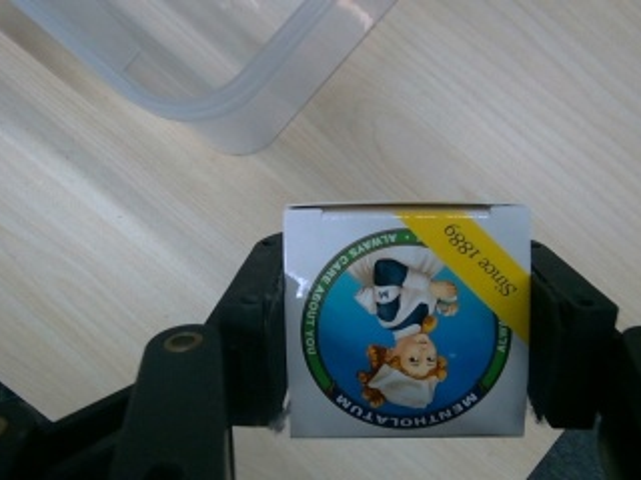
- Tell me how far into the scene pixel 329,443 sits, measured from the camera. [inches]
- It's roughly 10.3 inches from the lens.
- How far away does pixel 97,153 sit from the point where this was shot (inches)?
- It's 10.4 inches away.
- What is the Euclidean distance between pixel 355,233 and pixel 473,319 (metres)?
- It comes to 0.028 metres.
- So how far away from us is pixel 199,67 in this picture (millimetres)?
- That's 264 millimetres.
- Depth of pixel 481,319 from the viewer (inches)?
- Close to 3.1 inches.
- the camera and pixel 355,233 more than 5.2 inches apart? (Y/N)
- N
